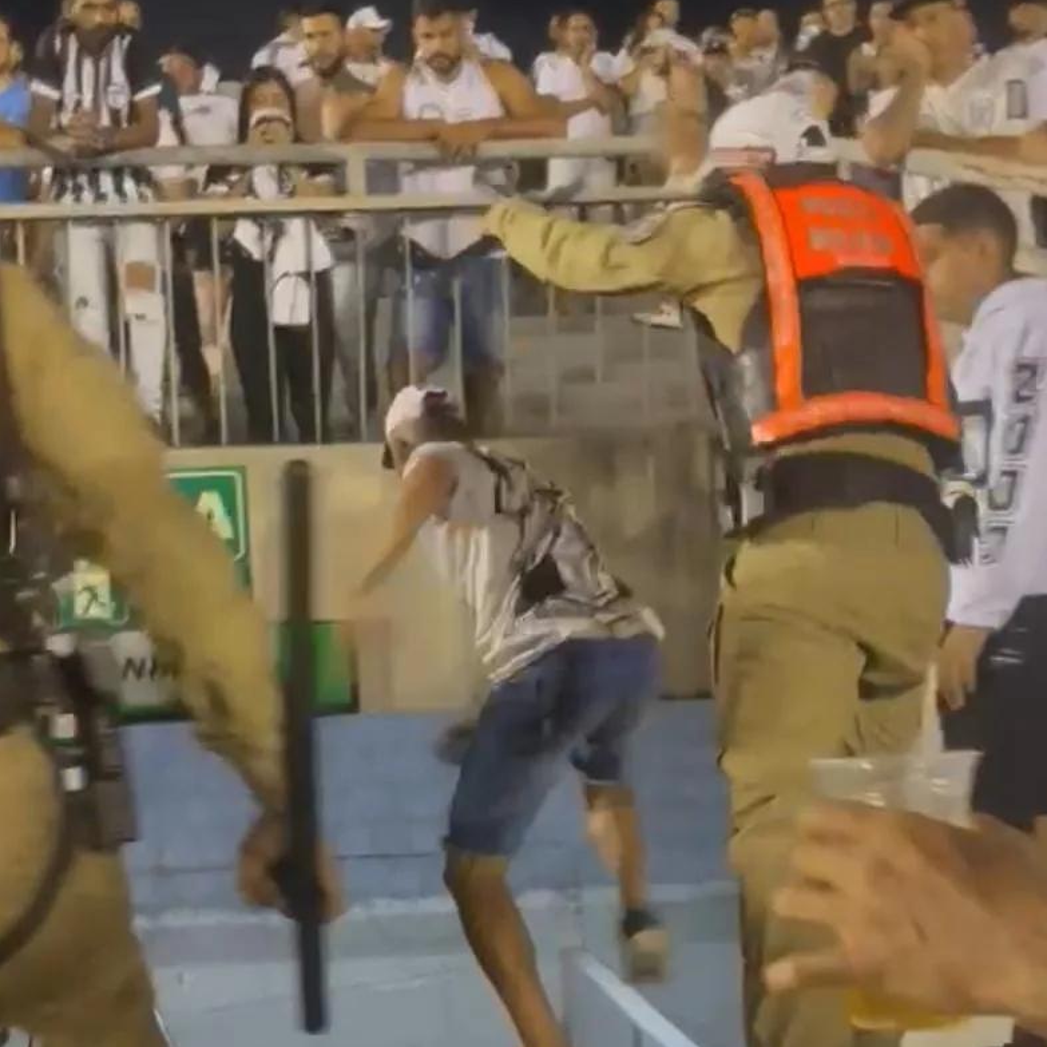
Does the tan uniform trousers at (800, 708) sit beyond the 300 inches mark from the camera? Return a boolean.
False
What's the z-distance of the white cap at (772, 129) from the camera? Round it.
Approximately 438 centimetres.
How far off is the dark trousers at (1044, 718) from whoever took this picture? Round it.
Approximately 445 centimetres.
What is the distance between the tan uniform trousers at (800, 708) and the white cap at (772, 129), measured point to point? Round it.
Approximately 85 centimetres.
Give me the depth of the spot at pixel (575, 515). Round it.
Approximately 431 centimetres.
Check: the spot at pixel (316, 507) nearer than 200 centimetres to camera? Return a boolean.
False
